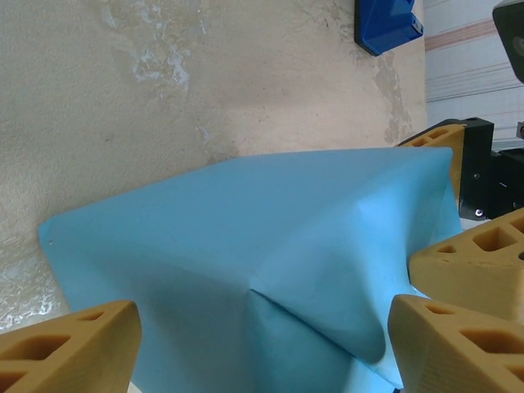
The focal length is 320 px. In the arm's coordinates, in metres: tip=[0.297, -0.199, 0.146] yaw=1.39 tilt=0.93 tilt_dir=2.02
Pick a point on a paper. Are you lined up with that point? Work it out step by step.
Paper: pixel (270, 246)
Where the gripper would land if it went straight down: (261, 310)
Offset right in the image ≈ -0.008 m (measured parallel to the ground, though from here the point appears right of the landing spot)
Offset up in the image ≈ 0.020 m
Image right, in the arm's axes = (cos(yaw), sin(yaw)) = (cos(1.39), sin(1.39)) = (0.180, 0.984)
Image up, in the arm's axes = (-sin(yaw), cos(yaw)) = (-0.984, 0.180)
Move = offset right * image right + offset up * image up = -0.008 * (0.180, 0.984) + 0.020 * (-0.984, 0.180) = (-0.021, -0.004) m
New position = tip + move = (0.297, -0.199) + (-0.021, -0.004) = (0.276, -0.203) m
Distance to move = sqrt((-0.021)^2 + (-0.004)^2) = 0.021 m
Lined up (within 0.02 m)? 0.021 >= 0.02, so no
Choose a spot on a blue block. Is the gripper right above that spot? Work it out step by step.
Blue block: pixel (387, 21)
Where the gripper would land if it went straight down: (261, 310)
Offset right in the image ≈ 0.305 m
Offset up in the image ≈ 0.254 m
Image right, in the arm's axes = (cos(yaw), sin(yaw)) = (cos(1.39), sin(1.39)) = (0.180, 0.984)
Image up, in the arm's axes = (-sin(yaw), cos(yaw)) = (-0.984, 0.180)
Move = offset right * image right + offset up * image up = 0.305 * (0.180, 0.984) + 0.254 * (-0.984, 0.180) = (-0.195, 0.346) m
New position = tip + move = (0.297, -0.199) + (-0.195, 0.346) = (0.102, 0.147) m
Distance to move = sqrt((-0.195)^2 + 0.346^2) = 0.397 m
Lined up (within 0.02 m)? 0.397 >= 0.02, so no
